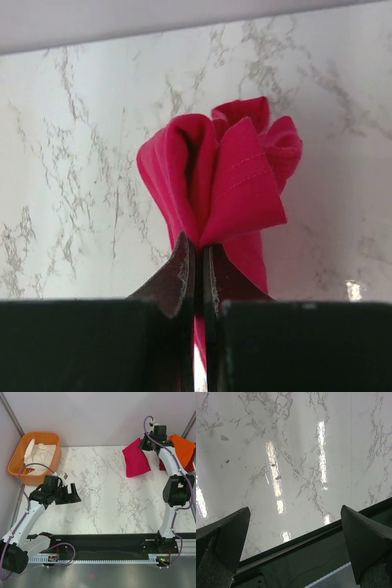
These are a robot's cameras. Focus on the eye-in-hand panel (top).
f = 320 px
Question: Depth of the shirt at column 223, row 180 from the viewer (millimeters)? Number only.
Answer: 126

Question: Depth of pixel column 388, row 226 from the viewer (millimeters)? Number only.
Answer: 278

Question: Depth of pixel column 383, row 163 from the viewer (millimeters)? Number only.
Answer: 282

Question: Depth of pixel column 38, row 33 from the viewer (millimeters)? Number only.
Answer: 419

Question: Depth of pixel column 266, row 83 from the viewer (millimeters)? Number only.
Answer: 326

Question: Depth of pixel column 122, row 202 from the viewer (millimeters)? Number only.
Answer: 387

